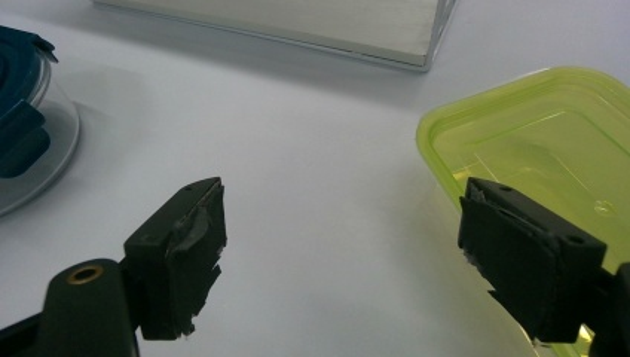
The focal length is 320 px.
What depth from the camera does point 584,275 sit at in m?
0.064

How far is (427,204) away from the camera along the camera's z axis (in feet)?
0.654

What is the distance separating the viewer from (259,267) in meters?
0.192

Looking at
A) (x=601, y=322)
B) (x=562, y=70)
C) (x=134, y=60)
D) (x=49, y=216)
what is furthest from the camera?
(x=134, y=60)

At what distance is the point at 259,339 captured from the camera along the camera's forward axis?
171 millimetres

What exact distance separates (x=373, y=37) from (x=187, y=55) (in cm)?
17.4

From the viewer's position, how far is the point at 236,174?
0.747 feet

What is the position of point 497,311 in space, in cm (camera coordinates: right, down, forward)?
(9.4, 6.8, 16.4)

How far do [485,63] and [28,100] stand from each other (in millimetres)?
319

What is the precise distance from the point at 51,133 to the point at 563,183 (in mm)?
370

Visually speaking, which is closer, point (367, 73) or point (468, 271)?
point (468, 271)

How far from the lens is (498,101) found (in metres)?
0.175

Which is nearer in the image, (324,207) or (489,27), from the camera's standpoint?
(324,207)

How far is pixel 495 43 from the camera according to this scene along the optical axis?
10.28 inches

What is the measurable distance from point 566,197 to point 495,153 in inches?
1.80

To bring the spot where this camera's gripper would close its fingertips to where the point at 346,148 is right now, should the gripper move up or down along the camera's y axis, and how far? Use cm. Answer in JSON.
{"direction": "up", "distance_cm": 2.8}

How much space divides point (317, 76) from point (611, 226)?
0.216 m

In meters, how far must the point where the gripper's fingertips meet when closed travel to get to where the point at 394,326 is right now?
0.095

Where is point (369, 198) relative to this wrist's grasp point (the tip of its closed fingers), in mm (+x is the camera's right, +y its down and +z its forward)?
(26, 6, 94)

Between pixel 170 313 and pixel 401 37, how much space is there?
0.261 m

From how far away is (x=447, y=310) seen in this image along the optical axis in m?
0.168

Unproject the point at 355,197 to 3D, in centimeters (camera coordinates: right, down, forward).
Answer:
(2.7, 1.2, 20.8)

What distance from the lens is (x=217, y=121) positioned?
257 millimetres

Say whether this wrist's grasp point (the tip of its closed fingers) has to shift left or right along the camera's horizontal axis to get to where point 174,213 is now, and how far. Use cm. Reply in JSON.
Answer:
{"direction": "left", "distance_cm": 4.2}

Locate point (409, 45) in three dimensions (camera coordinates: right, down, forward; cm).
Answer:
(7.5, -10.5, 25.5)

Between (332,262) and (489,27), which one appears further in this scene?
(489,27)

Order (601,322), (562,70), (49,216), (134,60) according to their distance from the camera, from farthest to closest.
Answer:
(134,60)
(49,216)
(562,70)
(601,322)
